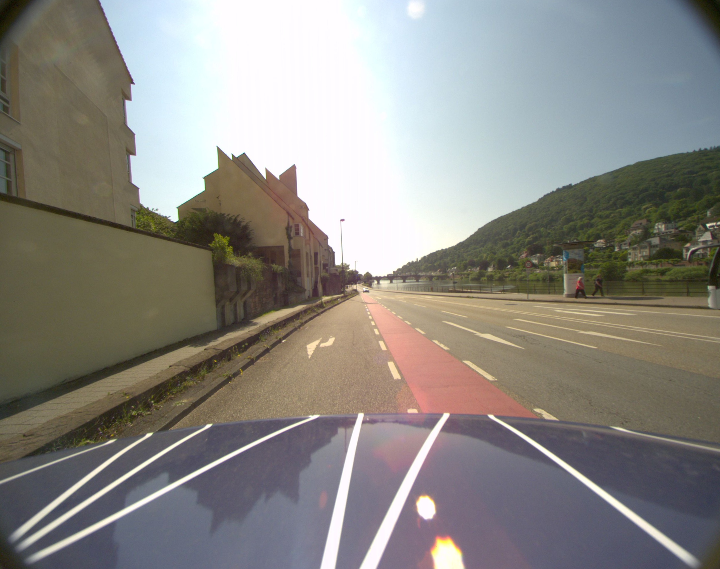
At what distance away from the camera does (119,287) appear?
518cm

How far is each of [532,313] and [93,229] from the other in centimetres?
1679

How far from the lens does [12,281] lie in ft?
11.5

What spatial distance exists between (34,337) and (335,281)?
144ft

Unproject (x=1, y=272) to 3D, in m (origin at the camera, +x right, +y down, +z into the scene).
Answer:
(-4.81, -0.19, 3.38)

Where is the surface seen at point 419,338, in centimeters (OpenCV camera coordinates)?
(183, 161, 801)

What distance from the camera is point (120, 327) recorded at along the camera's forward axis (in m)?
5.16

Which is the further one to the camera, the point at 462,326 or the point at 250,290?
the point at 250,290

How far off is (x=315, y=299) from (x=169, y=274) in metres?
22.4

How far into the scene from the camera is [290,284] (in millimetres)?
24135

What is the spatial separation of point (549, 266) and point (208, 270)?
2837cm

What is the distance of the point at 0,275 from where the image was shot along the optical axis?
338 centimetres

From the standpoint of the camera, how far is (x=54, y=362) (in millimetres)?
3955

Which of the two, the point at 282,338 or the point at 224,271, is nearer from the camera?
the point at 282,338

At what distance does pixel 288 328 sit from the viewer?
9759mm

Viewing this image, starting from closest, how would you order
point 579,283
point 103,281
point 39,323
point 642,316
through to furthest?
point 39,323
point 103,281
point 642,316
point 579,283

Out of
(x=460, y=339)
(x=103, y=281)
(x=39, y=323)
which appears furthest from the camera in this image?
(x=460, y=339)

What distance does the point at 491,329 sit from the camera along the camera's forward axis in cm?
926

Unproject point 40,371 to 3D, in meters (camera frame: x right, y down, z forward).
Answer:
(-4.78, 1.25, 3.77)

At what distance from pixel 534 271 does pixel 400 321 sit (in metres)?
15.6

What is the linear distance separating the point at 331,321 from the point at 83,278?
8.74 metres

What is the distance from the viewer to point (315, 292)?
35.6 metres

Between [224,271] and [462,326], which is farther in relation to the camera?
[462,326]
